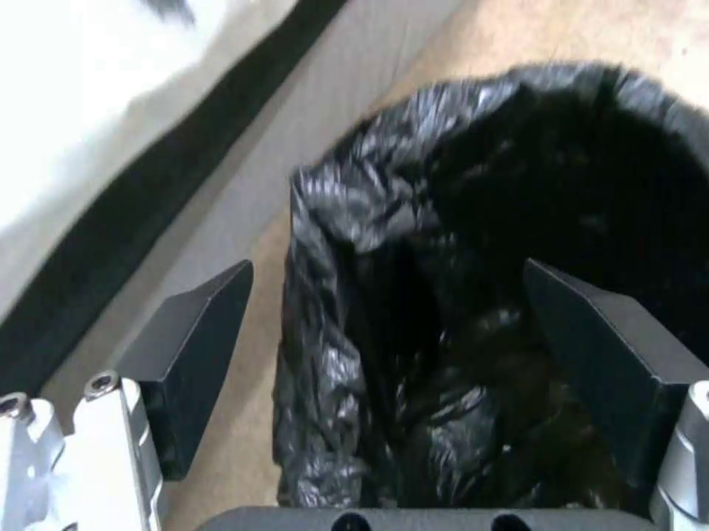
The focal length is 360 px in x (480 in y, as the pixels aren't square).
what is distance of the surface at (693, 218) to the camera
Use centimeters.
16.8 cm.

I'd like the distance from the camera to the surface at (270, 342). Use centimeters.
43.0 cm.

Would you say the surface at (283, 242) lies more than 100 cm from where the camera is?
No.

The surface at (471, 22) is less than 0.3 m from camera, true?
No.

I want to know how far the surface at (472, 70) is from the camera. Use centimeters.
58.8 cm.

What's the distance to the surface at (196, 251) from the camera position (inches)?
15.0 in.

